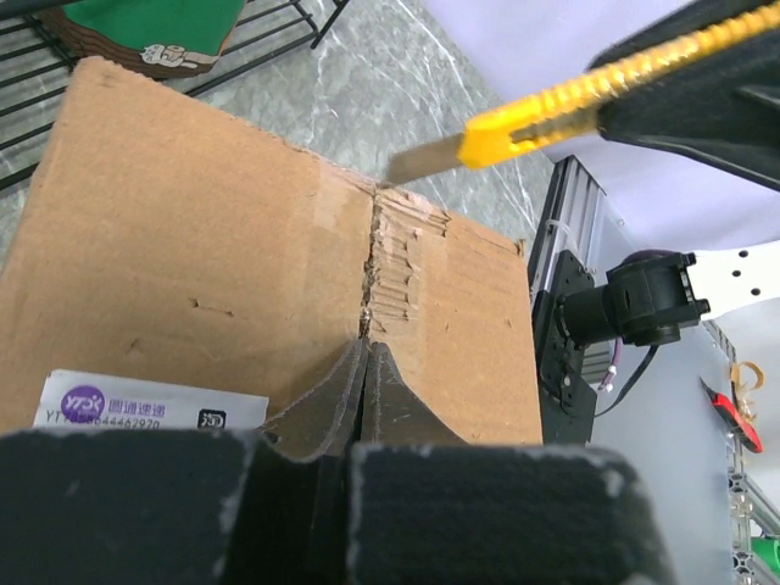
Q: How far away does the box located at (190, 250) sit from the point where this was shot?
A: 0.123 meters
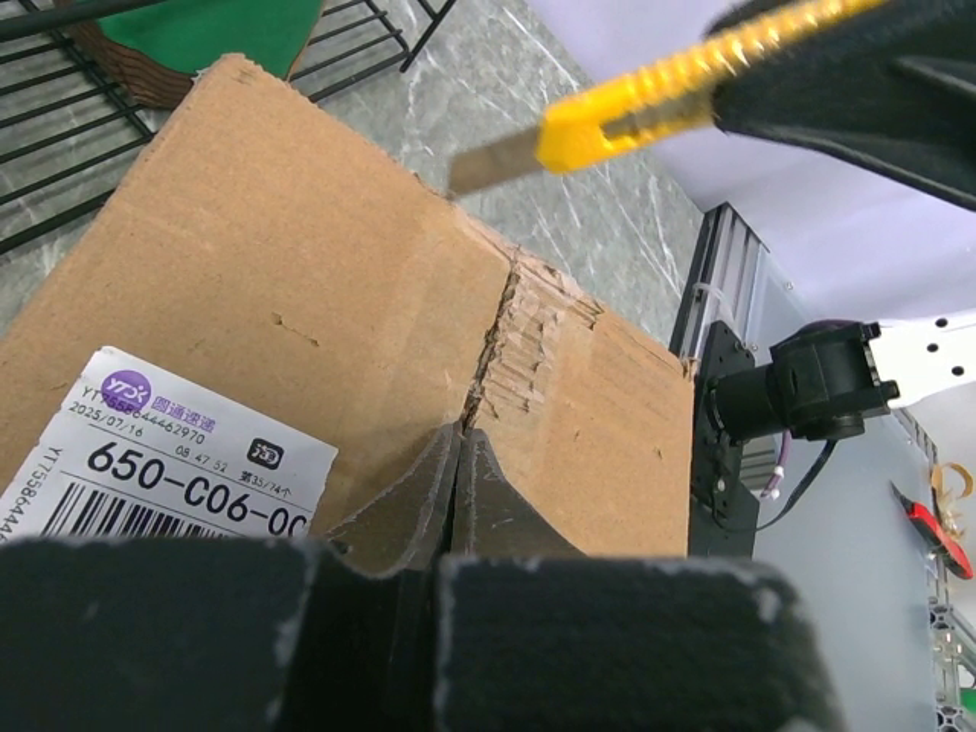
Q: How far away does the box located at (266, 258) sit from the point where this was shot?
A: 0.132 meters
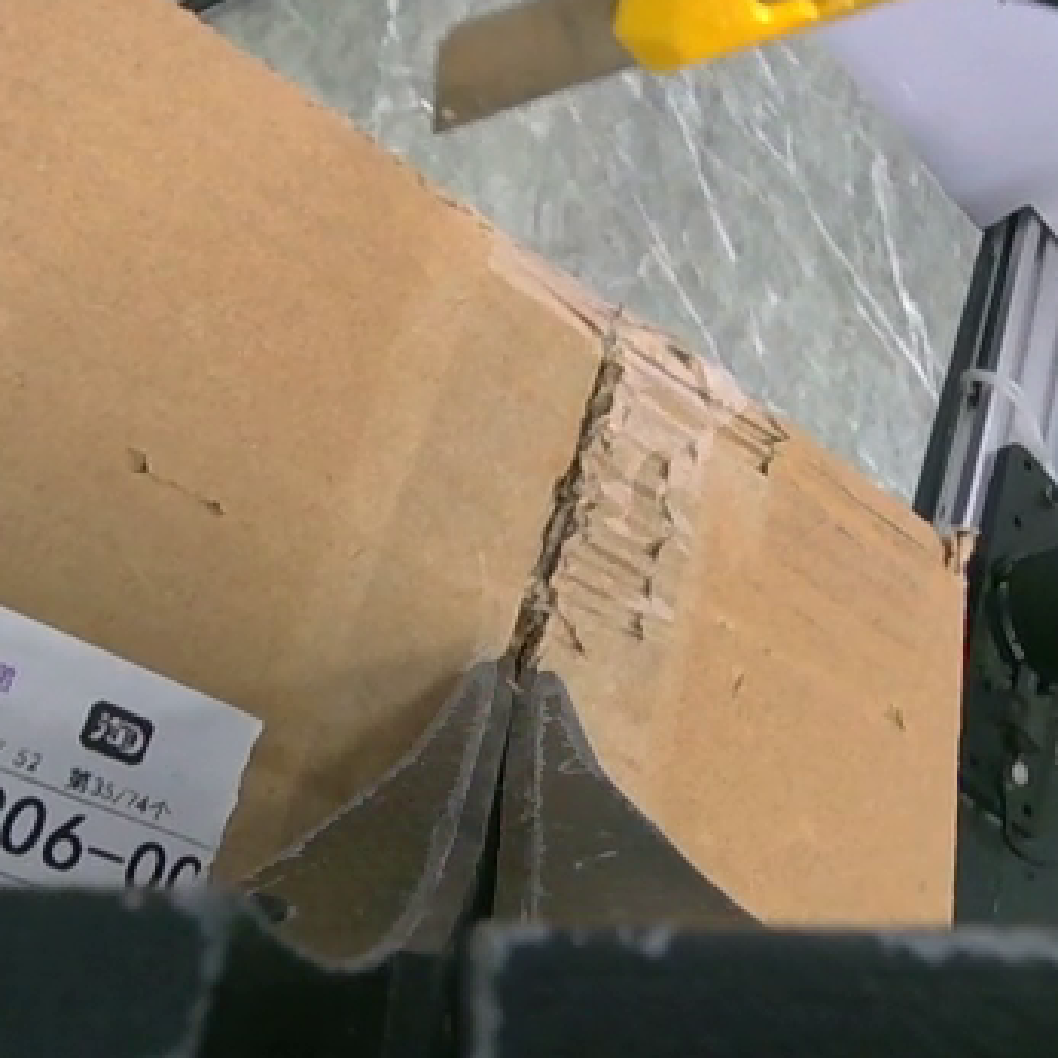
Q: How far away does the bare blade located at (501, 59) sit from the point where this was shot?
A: 0.158 meters
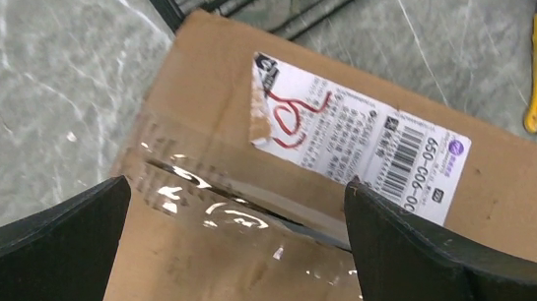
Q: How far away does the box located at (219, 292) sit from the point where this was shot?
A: 0.197 meters
